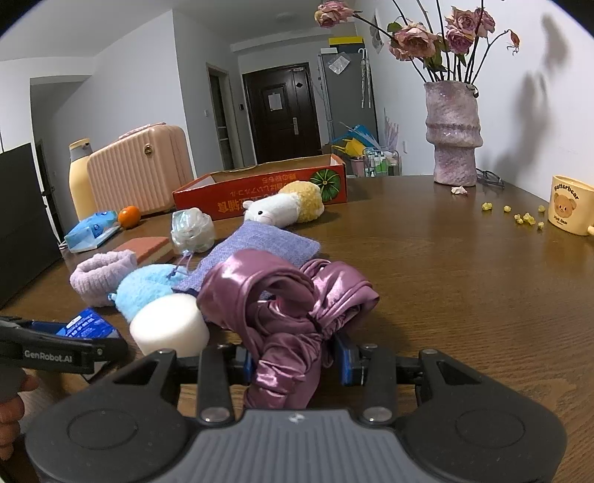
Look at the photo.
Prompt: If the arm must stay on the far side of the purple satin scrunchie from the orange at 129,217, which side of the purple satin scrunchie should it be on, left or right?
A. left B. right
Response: B

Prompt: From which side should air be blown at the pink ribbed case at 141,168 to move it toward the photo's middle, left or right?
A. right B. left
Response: B

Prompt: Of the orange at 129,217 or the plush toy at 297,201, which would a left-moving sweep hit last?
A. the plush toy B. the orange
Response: B

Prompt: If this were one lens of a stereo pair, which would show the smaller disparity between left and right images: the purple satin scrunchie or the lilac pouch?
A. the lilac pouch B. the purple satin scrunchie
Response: A

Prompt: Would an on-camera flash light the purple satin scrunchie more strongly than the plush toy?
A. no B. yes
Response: B

